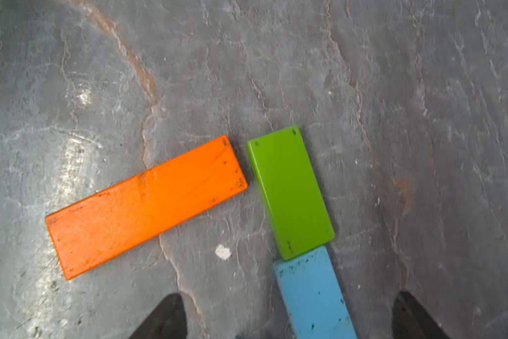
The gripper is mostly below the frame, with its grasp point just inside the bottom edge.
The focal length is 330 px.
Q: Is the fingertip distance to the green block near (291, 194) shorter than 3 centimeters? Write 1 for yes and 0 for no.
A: 0
